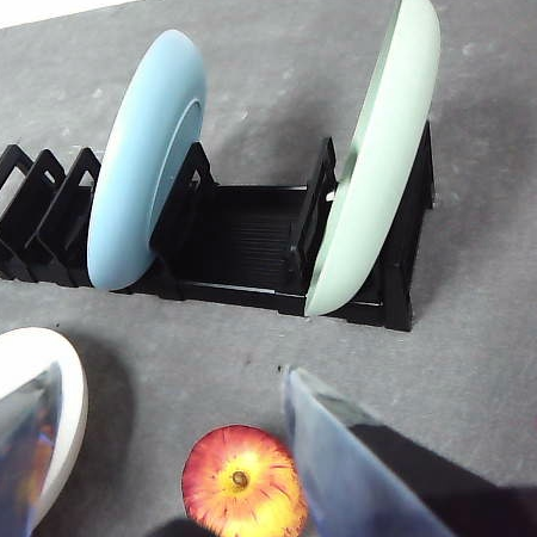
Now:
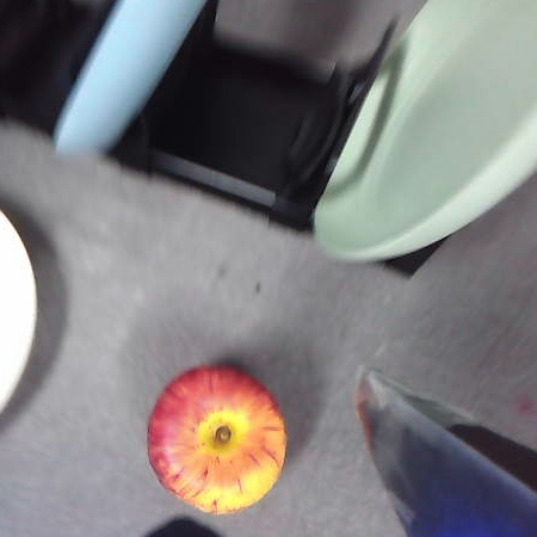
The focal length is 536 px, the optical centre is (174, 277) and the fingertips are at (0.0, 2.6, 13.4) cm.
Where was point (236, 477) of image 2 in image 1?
[251, 511]
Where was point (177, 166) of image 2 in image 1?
[199, 289]
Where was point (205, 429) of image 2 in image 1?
[225, 477]
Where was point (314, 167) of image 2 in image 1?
[301, 260]
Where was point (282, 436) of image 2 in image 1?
[289, 472]
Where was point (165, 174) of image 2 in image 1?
[194, 298]
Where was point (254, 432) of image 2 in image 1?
[264, 471]
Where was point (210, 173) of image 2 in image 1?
[224, 287]
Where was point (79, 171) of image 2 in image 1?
[130, 309]
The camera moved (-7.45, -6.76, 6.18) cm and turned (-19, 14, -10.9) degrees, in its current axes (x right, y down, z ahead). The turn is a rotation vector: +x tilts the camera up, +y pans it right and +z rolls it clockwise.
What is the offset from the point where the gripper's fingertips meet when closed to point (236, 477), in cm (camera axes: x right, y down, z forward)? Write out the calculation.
Match in image 1: (251, 511)
Lens distortion: small
Without the rotation = (251, 511) rotated by (19, -14, 10.9) degrees = (92, 318)
Parallax in y = 318 - 477 = -159 px
Pixels from centre = 318 - 277 = 41 px
Depth = (focal length * move down - pixels from centre * move ahead) / parallax = (536 * (-6.76) - 41 * 6.18) / (-159) = (-3623.36 - 253.38) / (-159) = -3876.74 / (-159) = 24.4 cm
Right of the camera = (x - centre x) * depth / focal length = (236 - 174) * 24.4 / 536 = 2.8 cm
Down from the camera = (y - centre y) * depth / focal length = (477 - 277) * 24.4 / 536 = 9.1 cm
Offset = (right, down, depth) - fingertips = (2.8, 9.1, 24.4) - (0.0, 2.6, 13.4) = (2.8, 6.5, 11.0) cm
Between the fingers? no
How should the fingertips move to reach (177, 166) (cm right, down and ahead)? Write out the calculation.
Match in image 1: (199, 289)
Lens distortion: small
Without the rotation = (199, 289) rotated by (19, -14, 10.9) degrees = (79, 96)
Parallax in x = 79 - 177 = -98 px
Pixels from centre = 79 - 174 = -95 px
Depth = (focal length * move right - pixels from centre * move ahead) / parallax = (536 * (-7.45) - (-95) * 6.18) / (-98) = (-3993.2 - (-587.1)) / (-98) = -3406.1 / (-98) = 34.8 cm
Right of the camera = (x - centre x) * depth / focal length = (177 - 174) * 34.8 / 536 = 0.2 cm
Down from the camera = (y - centre y) * depth / focal length = (166 - 277) * 34.8 / 536 = -7.2 cm
Offset = (right, down, depth) - fingertips = (0.2, -7.2, 34.8) - (0.0, 2.6, 13.4) = (0.2, -9.8, 21.4) cm
Between the fingers? no
